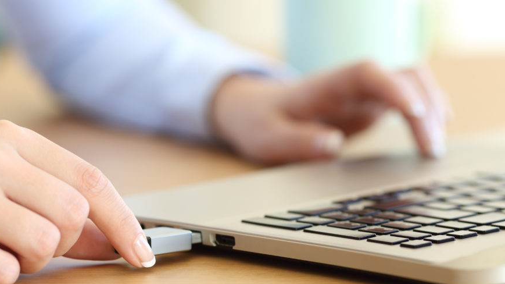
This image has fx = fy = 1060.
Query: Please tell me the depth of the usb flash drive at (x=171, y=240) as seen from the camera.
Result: 435 mm.
